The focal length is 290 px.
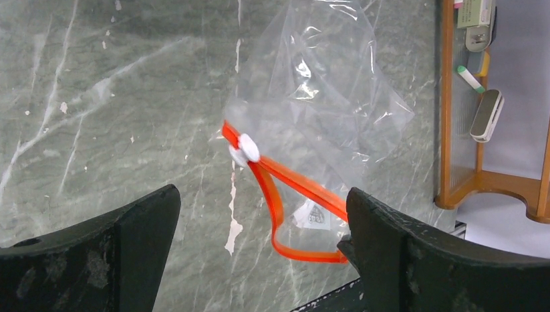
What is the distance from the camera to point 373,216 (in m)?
0.104

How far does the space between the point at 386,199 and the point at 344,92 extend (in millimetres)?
205

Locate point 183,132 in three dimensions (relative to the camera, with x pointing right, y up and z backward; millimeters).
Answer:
(-80, 21, -250)

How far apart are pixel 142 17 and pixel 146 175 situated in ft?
0.405

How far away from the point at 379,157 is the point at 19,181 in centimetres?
41.4

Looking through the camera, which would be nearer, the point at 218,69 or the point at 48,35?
the point at 48,35

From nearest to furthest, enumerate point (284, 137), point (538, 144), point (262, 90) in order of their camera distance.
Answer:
point (262, 90) < point (284, 137) < point (538, 144)

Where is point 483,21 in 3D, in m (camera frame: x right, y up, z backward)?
(0.335, 0.217, -0.460)

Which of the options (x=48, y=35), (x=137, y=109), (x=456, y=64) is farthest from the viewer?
(x=456, y=64)

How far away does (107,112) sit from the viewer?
21.2 centimetres

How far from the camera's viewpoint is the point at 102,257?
80 millimetres

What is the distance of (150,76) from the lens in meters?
0.227

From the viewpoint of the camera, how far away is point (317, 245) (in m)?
0.383

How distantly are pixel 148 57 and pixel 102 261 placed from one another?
0.186m

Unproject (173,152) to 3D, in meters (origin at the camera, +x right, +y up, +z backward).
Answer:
(-0.087, 0.003, -0.247)

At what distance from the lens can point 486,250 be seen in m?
0.072

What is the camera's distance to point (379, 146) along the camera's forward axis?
43.4 centimetres

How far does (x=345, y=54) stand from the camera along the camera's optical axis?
35.9cm

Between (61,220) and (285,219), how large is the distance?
8.53 inches

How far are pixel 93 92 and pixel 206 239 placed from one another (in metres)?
0.160

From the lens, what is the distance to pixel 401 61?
436 millimetres

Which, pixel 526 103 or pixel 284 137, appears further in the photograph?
pixel 526 103

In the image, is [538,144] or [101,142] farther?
[538,144]
